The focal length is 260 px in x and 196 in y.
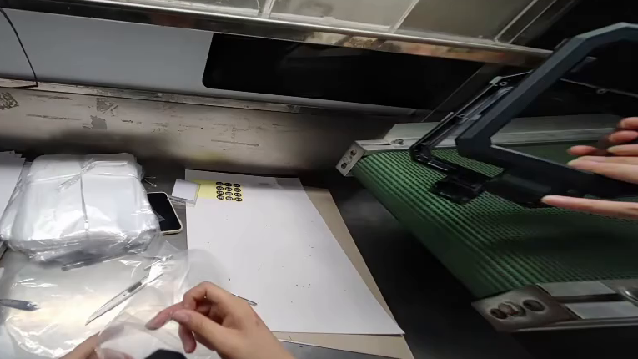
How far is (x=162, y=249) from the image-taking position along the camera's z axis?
395mm

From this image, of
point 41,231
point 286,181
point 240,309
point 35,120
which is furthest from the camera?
point 286,181

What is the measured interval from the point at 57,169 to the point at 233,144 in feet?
1.328

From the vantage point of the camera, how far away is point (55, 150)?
444mm

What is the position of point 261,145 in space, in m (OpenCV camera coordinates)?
(-0.122, -0.111, 0.672)

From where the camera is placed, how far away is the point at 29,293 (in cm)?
22.1

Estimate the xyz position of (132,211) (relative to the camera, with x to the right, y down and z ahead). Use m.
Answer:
(-0.291, 0.067, 0.378)

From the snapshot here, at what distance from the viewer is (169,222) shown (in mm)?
455

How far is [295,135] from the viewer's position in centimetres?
70.1

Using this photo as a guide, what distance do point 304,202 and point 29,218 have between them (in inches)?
23.50

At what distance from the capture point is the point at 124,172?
17.43 inches

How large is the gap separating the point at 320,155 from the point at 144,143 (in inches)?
17.31

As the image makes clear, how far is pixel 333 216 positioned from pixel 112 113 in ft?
1.922

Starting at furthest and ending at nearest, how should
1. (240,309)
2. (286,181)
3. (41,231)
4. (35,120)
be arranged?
(286,181)
(35,120)
(41,231)
(240,309)

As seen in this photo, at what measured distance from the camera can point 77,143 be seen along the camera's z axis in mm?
457

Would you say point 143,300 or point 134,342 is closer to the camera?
point 134,342

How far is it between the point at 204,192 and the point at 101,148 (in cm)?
28.7

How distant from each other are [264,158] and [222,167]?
0.107 metres

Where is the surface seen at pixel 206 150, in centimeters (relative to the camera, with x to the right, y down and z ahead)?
(-24.4, -10.1, 62.5)

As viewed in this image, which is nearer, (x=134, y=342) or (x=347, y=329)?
(x=134, y=342)

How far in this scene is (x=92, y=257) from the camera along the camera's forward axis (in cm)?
31.4

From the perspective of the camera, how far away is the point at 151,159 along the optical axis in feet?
1.849
